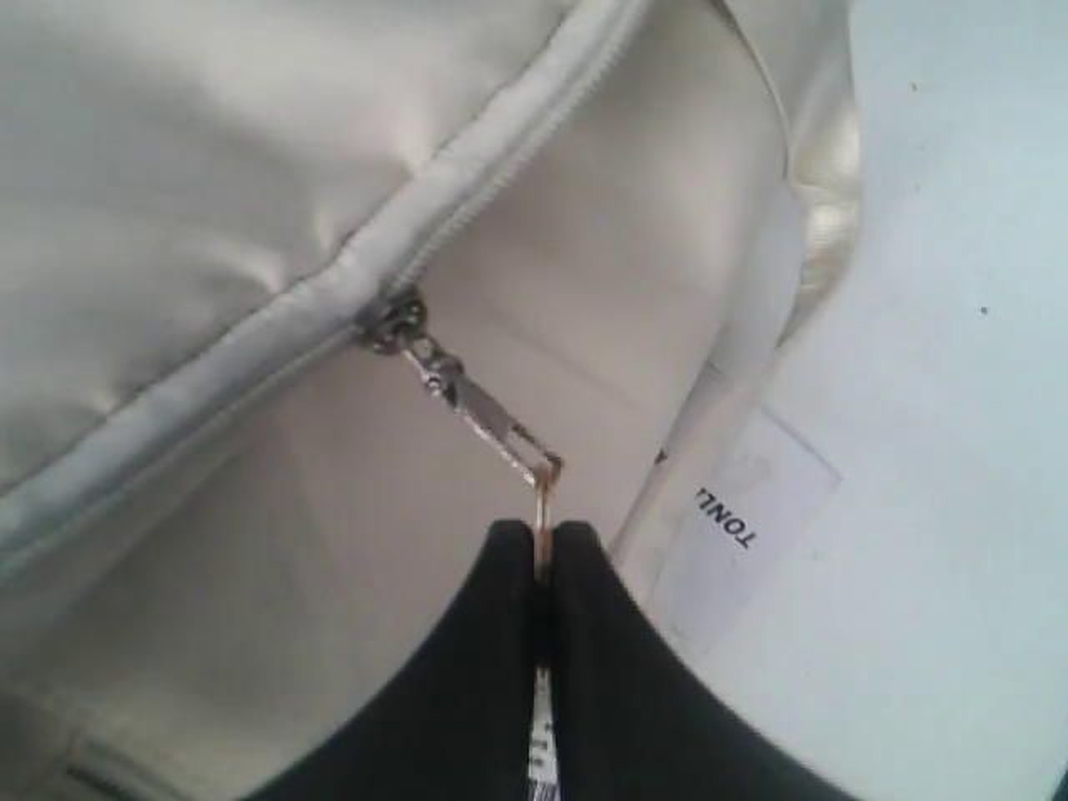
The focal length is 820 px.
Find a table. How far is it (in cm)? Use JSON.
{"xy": [967, 332], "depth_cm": 26.3}
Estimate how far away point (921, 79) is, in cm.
29.3
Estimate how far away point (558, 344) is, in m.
0.244
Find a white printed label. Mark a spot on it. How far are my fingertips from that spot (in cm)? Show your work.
Where the fingertips would meet: at (542, 583), depth: about 12.0 cm
White printed label: at (743, 518), depth: about 23.6 cm
Ahead = object depth - fingertip depth = 23.6 - 12.0 = 11.6 cm
Right of the fingertips: about 5.9 cm
Down from the fingertips: about 1.2 cm
Distance = sqrt(ahead^2 + right^2 + down^2) = sqrt(11.6^2 + 5.9^2 + 1.2^2) = 13.1 cm
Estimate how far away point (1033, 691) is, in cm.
23.2
